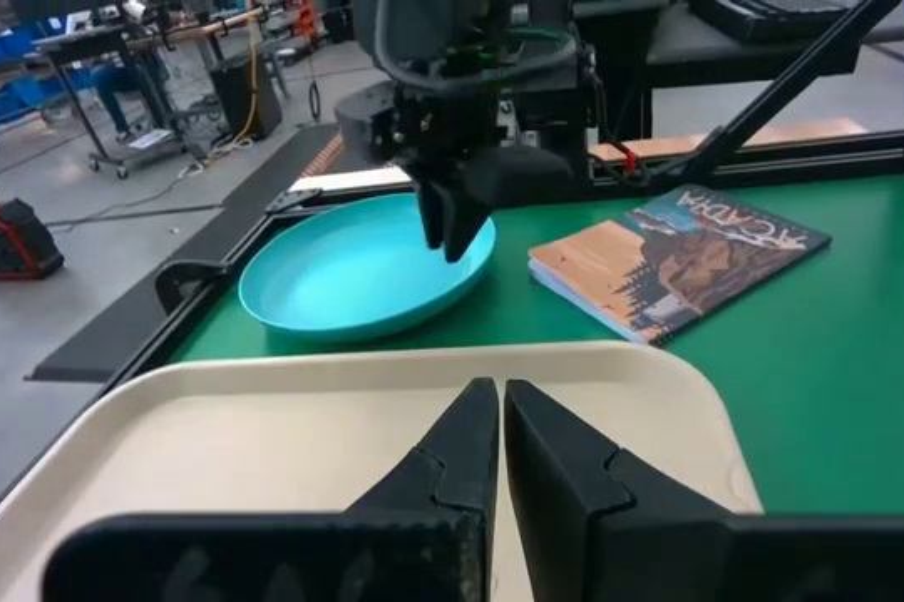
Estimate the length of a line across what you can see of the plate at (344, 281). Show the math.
True size ≈ 25.0 cm
Opposite edges: (242, 300), (495, 237)
Size in pixels = √((495 − 242)² + (300 − 237)²) = 261 px
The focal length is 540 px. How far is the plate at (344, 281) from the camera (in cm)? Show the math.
Distance = focal length × true size / size in pixels = 540 × 25.0 / 261 = 51.7 cm
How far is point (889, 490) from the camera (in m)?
0.283
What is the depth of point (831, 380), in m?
0.350
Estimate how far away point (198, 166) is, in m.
3.820
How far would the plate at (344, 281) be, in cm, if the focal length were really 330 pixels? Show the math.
Distance = focal length × true size / size in pixels = 330 × 25.0 / 261 = 31.6 cm
